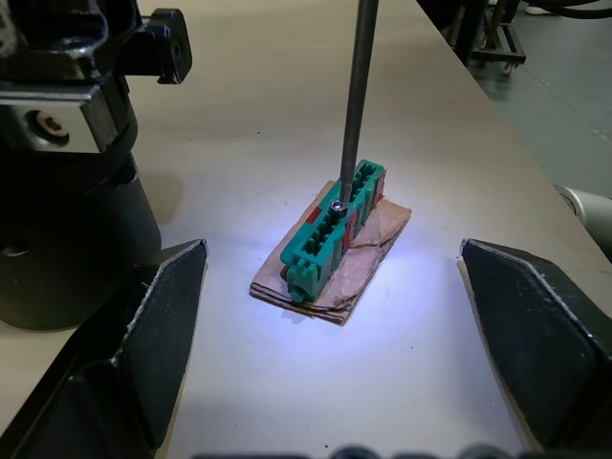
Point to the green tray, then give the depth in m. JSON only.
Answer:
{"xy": [332, 230], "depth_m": 0.102}

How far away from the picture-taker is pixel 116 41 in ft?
0.203

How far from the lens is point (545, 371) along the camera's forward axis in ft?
0.223

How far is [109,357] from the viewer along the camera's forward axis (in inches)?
2.23

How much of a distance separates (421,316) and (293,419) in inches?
1.63

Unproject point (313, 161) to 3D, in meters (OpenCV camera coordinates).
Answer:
(0.003, -0.025, 0.142)

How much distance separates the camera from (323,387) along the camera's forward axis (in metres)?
0.085

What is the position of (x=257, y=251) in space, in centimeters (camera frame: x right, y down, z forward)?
(-1.4, 0.7, 11.2)

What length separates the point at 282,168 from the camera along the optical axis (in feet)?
0.453

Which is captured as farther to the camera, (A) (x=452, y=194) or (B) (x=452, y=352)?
(A) (x=452, y=194)

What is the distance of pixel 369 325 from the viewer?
9.6 centimetres

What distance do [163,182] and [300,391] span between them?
0.086 m

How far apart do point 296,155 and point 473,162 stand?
0.068 m

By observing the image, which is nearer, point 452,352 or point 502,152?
point 452,352

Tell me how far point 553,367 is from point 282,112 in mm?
136

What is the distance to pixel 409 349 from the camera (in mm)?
92

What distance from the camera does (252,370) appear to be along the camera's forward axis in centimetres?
8.7

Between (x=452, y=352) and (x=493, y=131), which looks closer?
(x=452, y=352)
